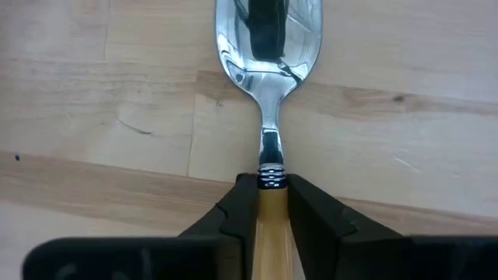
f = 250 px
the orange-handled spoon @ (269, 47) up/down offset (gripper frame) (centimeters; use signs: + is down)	-5.7
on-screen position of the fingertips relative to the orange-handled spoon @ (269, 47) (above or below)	below
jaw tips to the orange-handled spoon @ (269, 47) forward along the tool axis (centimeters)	0.8
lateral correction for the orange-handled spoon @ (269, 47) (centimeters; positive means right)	-0.3
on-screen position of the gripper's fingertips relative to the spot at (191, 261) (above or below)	above
